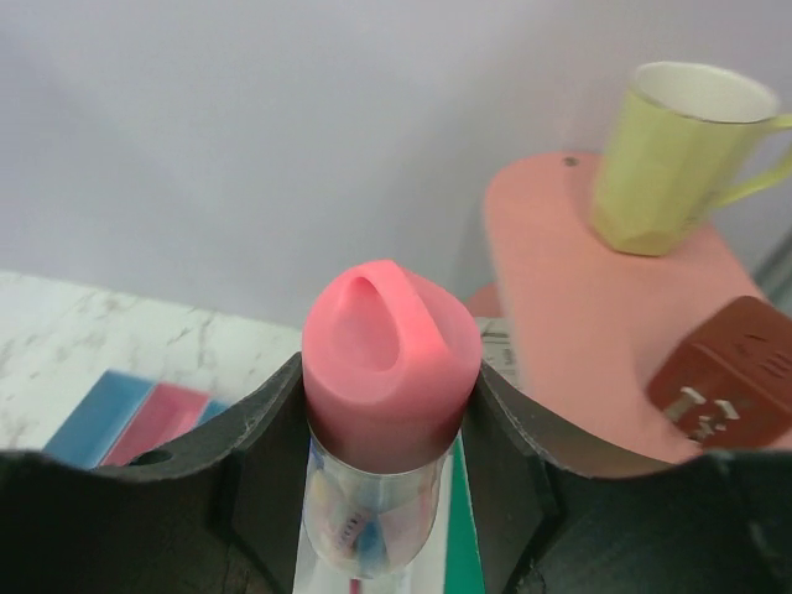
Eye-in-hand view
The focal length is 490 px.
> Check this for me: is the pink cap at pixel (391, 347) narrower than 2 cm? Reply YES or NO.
NO
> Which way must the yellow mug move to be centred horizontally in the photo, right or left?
left
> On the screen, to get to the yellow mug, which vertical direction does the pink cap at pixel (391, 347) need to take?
up
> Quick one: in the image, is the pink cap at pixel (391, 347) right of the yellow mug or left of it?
left
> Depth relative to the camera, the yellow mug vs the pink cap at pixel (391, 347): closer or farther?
farther
